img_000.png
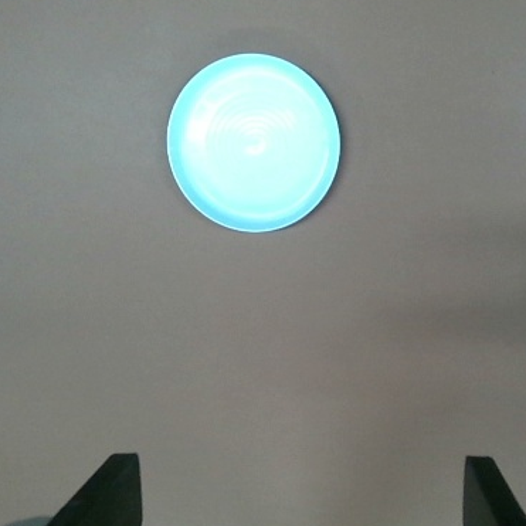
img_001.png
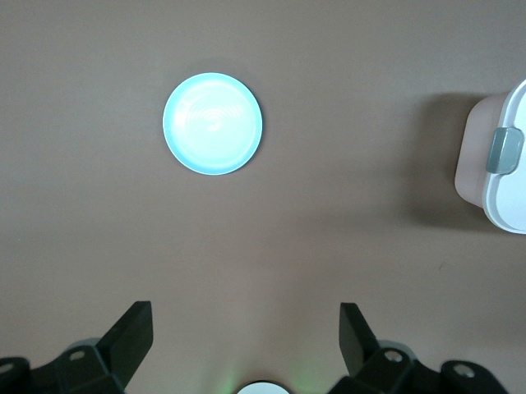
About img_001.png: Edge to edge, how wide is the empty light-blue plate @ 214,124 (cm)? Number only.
18.5
